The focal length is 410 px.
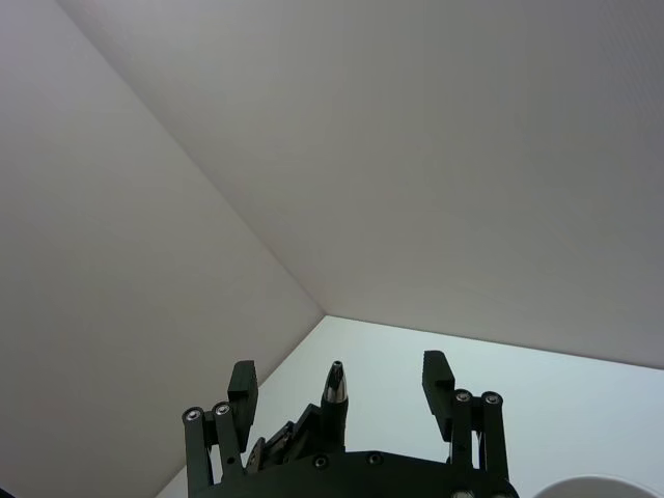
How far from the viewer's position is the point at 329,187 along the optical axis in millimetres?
517

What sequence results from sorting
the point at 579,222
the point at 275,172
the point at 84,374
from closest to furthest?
1. the point at 579,222
2. the point at 275,172
3. the point at 84,374

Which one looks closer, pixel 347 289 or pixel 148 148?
pixel 347 289

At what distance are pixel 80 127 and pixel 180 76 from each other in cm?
30.4

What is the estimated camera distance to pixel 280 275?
92.1 cm

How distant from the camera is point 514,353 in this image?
1.564 ft

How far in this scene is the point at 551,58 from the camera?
231 mm

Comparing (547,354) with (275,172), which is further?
(275,172)

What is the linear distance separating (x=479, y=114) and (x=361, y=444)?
444mm

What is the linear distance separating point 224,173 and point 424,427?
0.55 m

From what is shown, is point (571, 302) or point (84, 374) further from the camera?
point (84, 374)

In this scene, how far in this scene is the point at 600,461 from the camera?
33.1cm

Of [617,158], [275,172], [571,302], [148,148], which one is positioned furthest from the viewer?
[148,148]

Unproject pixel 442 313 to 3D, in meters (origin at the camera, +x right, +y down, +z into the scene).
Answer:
(0.154, 0.087, 0.553)

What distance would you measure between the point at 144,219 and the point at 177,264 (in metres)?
0.11

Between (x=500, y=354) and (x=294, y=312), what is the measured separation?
52.4cm

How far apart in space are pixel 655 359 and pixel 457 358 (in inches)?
8.78

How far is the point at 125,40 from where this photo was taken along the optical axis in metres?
0.64

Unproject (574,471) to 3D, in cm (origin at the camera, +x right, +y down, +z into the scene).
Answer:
(20.5, 18.6, 33.9)

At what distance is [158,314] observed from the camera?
31.48 inches

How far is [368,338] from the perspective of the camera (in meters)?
0.73

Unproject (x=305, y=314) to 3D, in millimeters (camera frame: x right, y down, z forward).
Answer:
(-53, 150, 939)

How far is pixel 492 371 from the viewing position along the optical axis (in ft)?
1.57
